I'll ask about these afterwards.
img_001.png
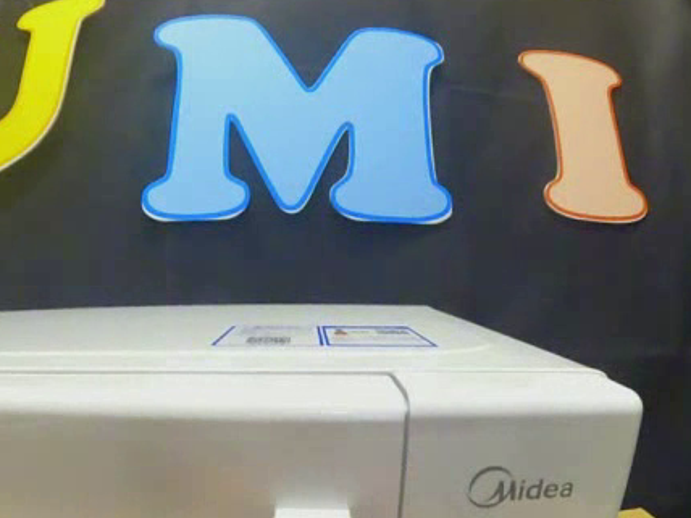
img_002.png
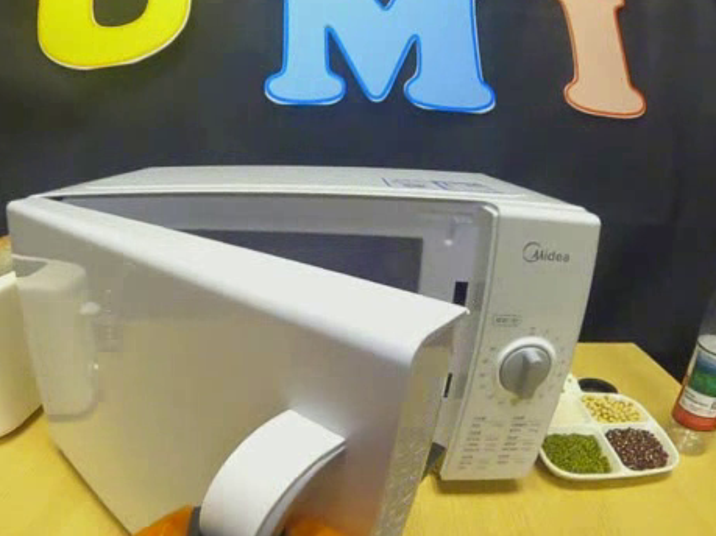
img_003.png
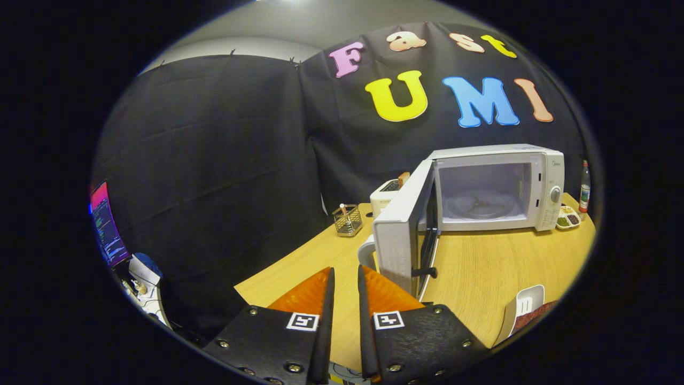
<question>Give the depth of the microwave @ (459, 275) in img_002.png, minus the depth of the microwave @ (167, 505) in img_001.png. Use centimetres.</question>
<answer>19.3 cm</answer>
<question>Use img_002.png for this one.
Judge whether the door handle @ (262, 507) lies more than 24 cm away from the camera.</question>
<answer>no</answer>
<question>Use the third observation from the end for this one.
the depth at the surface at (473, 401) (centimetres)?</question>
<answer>roughly 11.5 cm</answer>
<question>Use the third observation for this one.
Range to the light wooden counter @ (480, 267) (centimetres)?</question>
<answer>roughly 27.0 cm</answer>
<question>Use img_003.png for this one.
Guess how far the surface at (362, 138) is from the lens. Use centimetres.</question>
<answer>roughly 86.4 cm</answer>
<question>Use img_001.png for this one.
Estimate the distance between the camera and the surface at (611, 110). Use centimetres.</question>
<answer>roughly 60.5 cm</answer>
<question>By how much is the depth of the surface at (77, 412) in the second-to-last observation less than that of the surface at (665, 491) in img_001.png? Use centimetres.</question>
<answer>26.6 cm</answer>
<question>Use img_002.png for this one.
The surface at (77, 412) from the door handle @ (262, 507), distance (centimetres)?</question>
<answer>roughly 21.1 cm</answer>
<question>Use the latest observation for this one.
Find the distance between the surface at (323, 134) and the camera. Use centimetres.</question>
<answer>roughly 96.5 cm</answer>
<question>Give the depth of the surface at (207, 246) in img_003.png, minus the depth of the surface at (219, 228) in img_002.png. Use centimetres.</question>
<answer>29.9 cm</answer>
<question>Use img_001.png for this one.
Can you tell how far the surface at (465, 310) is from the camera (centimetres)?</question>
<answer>roughly 54.6 cm</answer>
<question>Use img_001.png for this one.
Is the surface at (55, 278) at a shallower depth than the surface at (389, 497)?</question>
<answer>no</answer>
